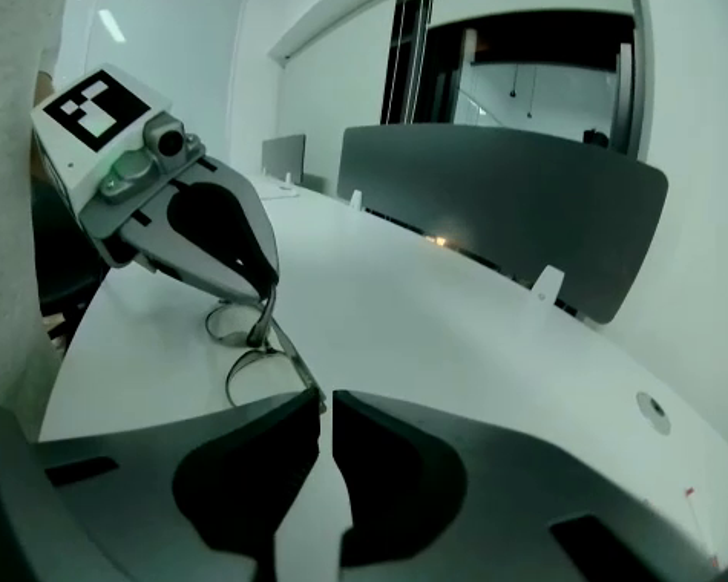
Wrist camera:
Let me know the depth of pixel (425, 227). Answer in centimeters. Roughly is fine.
54 centimeters.
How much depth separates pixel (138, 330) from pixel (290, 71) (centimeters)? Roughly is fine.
Estimated 116 centimeters.
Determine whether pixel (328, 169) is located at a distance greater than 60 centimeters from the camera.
yes
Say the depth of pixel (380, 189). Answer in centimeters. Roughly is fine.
It's 63 centimeters away.
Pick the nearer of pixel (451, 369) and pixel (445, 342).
It looks like pixel (451, 369) is nearer.
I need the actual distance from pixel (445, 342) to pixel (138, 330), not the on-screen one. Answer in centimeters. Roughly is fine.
Straight line: 29 centimeters.
